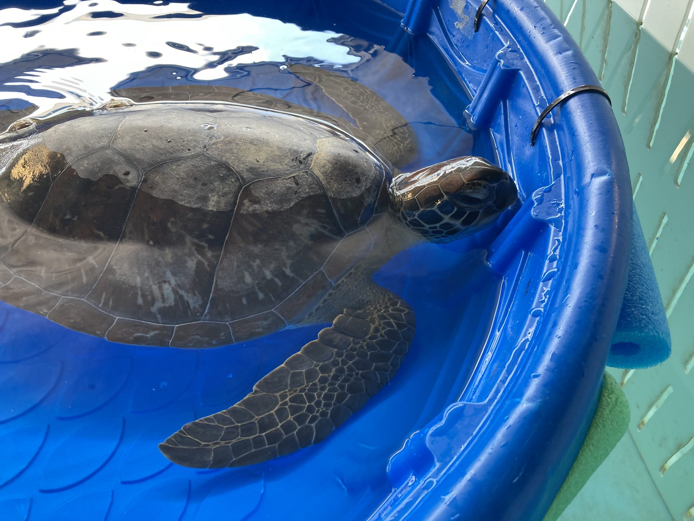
Query: The blue foam pool noodle seen at (641, 313) is how far from the camera? A rough figure will do.
Result: ~49 cm
Query: How much distance separates the camera from the black zip tie seen at (561, 99)? A rough figure will do.
Result: ~60 cm
Query: Report the point-to-point distance between the black zip tie seen at (561, 99) and the blue foam pool noodle seen at (641, 313). A rough figure will do.
Result: ~25 cm
